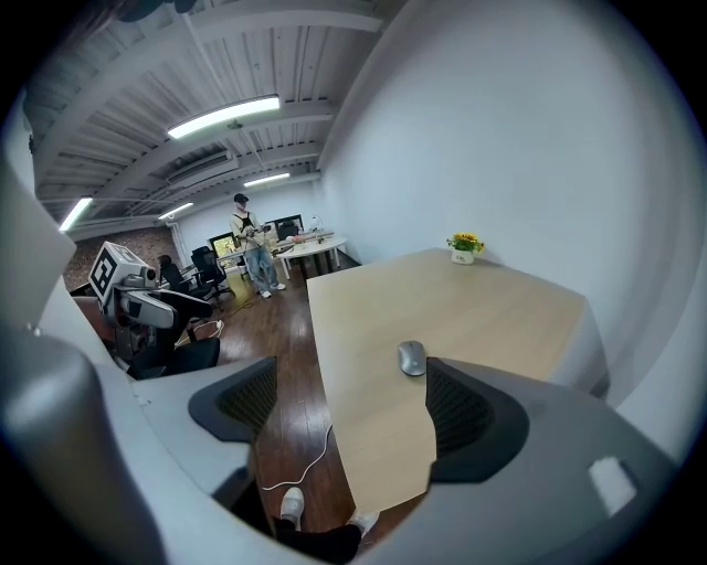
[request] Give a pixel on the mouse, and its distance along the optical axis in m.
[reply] (411, 356), 0.35 metres
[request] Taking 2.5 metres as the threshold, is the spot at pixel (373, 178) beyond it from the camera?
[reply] no
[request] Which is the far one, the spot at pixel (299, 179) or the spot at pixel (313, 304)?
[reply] the spot at pixel (299, 179)
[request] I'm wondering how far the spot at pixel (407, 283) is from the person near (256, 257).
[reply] 2.80 metres
